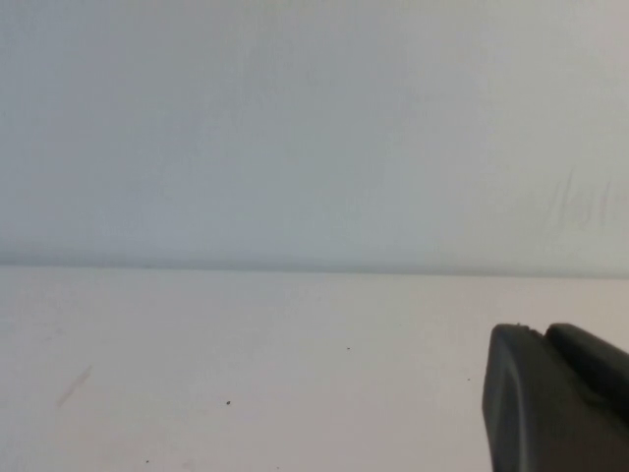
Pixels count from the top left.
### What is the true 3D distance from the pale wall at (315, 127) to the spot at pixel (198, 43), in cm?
15.9 cm

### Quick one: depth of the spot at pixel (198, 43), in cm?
64.9 cm

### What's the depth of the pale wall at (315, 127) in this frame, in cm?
69.4 cm

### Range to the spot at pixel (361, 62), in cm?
65.8 cm

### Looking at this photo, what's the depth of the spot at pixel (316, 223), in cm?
75.6 cm

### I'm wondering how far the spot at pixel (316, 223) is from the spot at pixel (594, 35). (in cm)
37.5 cm

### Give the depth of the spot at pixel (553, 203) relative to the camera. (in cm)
74.3 cm

